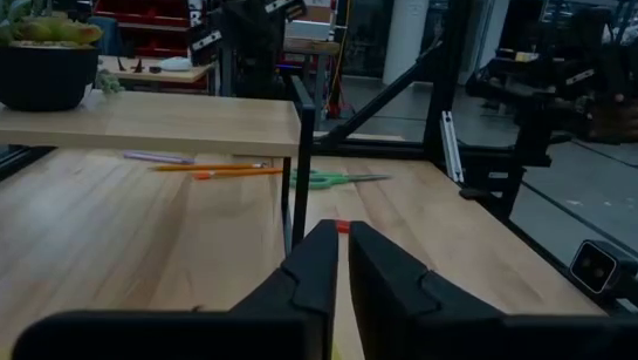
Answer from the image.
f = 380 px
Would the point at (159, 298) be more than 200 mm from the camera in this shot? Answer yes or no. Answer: yes
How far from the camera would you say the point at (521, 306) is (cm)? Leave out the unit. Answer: 38.3
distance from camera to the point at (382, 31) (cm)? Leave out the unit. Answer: 464.0
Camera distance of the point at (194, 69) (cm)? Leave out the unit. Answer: 232.2
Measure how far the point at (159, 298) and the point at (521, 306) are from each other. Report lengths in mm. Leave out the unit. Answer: 352
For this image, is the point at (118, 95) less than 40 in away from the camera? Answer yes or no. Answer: yes
